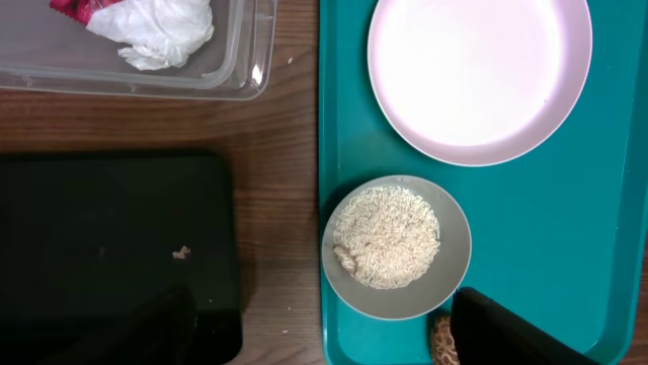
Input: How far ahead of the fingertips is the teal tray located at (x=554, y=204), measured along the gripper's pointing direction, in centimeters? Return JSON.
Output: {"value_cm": 20.1}
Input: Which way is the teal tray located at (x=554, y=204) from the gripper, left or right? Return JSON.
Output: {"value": "right"}
